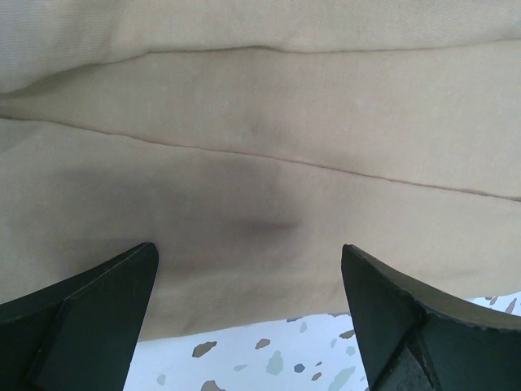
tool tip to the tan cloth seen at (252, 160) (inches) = 1.7
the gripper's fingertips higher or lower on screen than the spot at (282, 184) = lower
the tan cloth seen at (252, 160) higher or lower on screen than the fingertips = higher
